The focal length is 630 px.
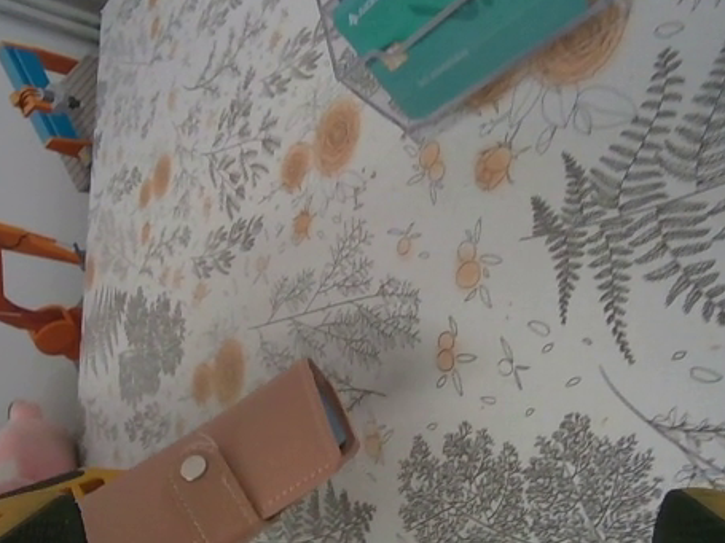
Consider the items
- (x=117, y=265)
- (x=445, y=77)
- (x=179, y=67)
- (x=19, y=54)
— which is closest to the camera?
(x=445, y=77)

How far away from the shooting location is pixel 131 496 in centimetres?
23.1

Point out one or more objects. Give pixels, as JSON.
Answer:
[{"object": "small clear box", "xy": [591, 0]}]

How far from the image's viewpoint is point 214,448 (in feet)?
0.758

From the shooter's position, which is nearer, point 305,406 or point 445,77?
point 305,406

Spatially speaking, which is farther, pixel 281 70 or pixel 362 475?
pixel 281 70

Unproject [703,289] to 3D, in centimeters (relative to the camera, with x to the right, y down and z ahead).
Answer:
(10.1, 0.5, 18.3)

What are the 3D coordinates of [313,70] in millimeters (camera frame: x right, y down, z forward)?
(-29, -117, 371)

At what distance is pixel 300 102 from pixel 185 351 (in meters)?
0.210

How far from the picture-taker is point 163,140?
0.556 meters

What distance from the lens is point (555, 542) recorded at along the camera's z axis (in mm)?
211

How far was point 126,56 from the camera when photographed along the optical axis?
0.669m

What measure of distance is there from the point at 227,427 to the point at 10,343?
0.611 m

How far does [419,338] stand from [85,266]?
22.11 inches

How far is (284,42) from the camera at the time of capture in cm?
40.1

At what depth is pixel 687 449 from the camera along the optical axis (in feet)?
0.594

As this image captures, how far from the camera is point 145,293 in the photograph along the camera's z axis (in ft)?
1.805

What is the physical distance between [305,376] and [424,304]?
0.062 metres
